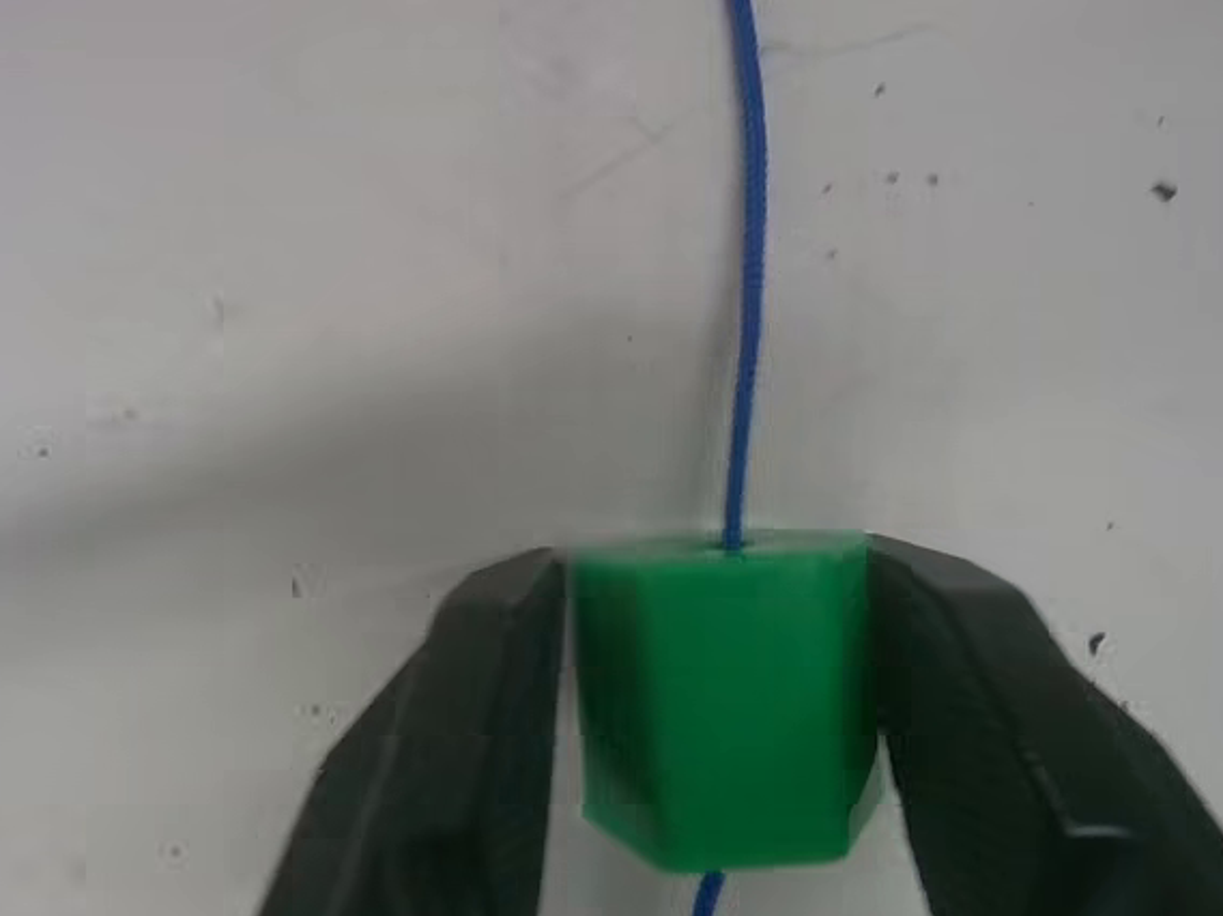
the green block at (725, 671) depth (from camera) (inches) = 3.2
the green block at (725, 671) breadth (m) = 0.031
